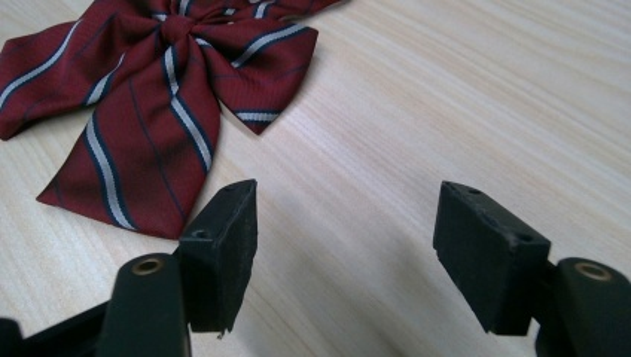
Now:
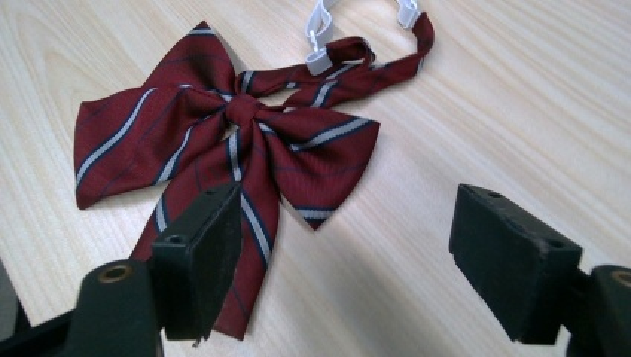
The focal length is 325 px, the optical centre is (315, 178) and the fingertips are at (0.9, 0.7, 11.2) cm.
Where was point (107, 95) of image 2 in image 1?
[37, 32]
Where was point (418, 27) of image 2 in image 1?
out of view
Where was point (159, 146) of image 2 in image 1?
[91, 69]
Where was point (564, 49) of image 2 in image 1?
out of view
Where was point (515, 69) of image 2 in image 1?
out of view
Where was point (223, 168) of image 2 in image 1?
[160, 83]
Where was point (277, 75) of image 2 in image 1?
[215, 1]
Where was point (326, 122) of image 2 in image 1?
[262, 29]
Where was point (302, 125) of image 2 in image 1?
[238, 33]
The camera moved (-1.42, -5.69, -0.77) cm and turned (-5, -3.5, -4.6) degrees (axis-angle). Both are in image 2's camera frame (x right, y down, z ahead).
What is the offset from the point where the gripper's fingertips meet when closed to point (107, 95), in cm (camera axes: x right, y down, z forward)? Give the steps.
In image 1: (37, 32)
Lens distortion: small
Without the rotation = (37, 32) rotated by (5, 3.5, 4.6) degrees = (71, -17)
Shift in y = -17 - 95 = -112 px
Pixels from centre = -17 - 178 = -195 px
Depth = (focal length * move down - pixels from centre * move ahead) / shift = (325 * (-5.69) - (-195) * (-0.77)) / (-112) = (-1849.25 - 150.15) / (-112) = -1999.4 / (-112) = 17.9 cm
Right of the camera = (x - centre x) * depth / focal length = (107 - 315) * 17.9 / 325 = -11.5 cm
Down from the camera = (y - centre y) * depth / focal length = (95 - 178) * 17.9 / 325 = -4.6 cm
From the fingertips = (right, down, depth) - fingertips = (-11.5, -4.6, 17.9) - (0.9, 0.7, 11.2) = (-12.4, -5.3, 6.7) cm
Between the fingers? no
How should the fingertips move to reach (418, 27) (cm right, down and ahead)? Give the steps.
In image 1: out of view, so can't triangulate
Depth ≈ 17.8 cm
Right of the camera = (x - centre x) * depth / focal length = (418 - 315) * 17.8 / 325 = 5.6 cm
Down from the camera = (y - centre y) * depth / focal length = (27 - 178) * 17.8 / 325 = -8.3 cm
From the fingertips = (right, down, depth) - fingertips = (5.6, -8.3, 17.8) - (0.9, 0.7, 11.2) = (4.7, -9.0, 6.6) cm
Between the fingers? no
